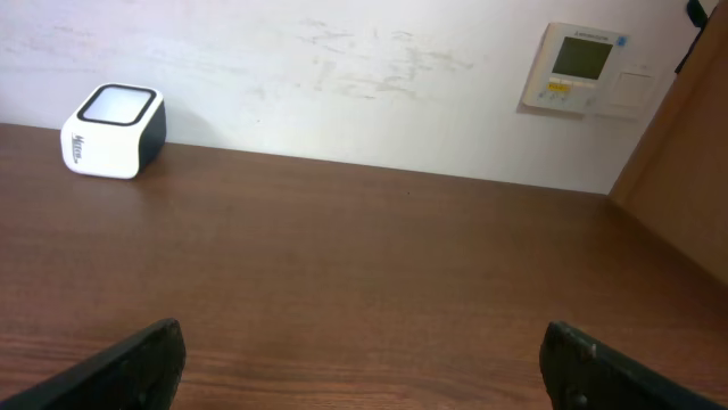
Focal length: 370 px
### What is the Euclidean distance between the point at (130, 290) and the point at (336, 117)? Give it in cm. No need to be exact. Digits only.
39

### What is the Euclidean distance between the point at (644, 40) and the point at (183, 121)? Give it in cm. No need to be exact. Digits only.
75

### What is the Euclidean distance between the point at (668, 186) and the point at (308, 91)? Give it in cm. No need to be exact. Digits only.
62

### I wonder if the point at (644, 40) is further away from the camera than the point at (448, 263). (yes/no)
yes

